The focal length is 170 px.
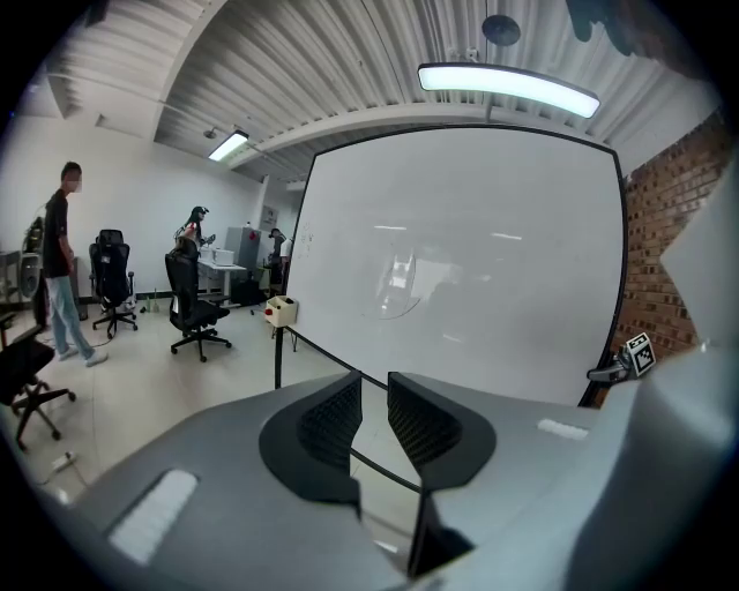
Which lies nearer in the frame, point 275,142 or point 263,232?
point 275,142

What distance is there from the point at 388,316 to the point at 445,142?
25.12 inches

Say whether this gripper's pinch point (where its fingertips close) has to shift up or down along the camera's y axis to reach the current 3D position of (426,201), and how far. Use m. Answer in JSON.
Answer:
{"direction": "up", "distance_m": 0.336}

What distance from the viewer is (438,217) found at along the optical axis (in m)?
0.499

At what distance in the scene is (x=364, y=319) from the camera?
60.5 cm

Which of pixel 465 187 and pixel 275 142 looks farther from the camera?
pixel 275 142

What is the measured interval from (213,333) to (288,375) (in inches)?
45.77

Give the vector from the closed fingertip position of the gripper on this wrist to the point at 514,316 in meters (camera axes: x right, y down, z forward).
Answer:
(0.382, 0.023, 0.286)

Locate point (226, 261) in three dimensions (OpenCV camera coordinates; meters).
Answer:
(-2.437, -0.464, 2.414)

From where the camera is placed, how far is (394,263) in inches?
22.24

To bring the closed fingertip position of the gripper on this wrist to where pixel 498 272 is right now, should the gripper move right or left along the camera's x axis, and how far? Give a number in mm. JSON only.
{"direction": "right", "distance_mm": 340}

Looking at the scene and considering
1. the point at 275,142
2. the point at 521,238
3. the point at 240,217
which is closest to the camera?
the point at 521,238

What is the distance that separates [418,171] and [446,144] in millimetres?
141

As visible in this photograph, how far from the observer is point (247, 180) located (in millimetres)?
3007

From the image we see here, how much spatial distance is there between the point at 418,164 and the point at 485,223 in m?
0.305

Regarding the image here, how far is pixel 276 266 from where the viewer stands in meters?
3.337

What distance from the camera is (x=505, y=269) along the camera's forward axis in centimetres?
40.8

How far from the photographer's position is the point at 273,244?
381.4 cm

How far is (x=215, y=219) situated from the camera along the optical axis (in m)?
2.627

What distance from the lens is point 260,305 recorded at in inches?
124.44

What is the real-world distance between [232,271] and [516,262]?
3.824 m

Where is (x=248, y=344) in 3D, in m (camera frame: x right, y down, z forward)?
(-1.494, 0.677, 1.805)

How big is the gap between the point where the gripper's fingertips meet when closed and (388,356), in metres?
0.507

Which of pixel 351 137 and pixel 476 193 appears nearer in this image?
pixel 476 193

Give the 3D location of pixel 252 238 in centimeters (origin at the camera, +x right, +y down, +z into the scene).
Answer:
(-244.1, -103.6, 307.6)

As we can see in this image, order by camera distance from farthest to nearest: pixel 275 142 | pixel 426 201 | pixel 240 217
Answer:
pixel 240 217, pixel 275 142, pixel 426 201

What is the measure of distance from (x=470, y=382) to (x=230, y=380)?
1.807 meters
